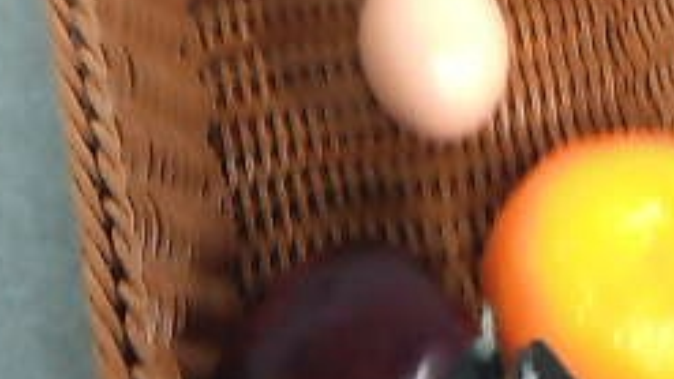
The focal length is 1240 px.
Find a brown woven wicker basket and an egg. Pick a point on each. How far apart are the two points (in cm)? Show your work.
Brown woven wicker basket: pixel (238, 154), depth ~ 36.8 cm
Egg: pixel (432, 39), depth ~ 35.0 cm
Gap in the image plane ~ 6.8 cm
Depth gap = 36.8 - 35.0 = 1.8 cm
Straight-line distance = sqrt(gap in the image plane**2 + depth gap**2) = sqrt(6.8**2 + 1.8**2) = 7.0 cm
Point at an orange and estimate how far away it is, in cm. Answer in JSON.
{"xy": [631, 257], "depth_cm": 30.4}
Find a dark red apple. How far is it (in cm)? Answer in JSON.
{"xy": [353, 334], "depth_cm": 28.7}
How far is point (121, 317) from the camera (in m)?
0.290
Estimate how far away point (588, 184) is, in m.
0.315
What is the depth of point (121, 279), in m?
0.295
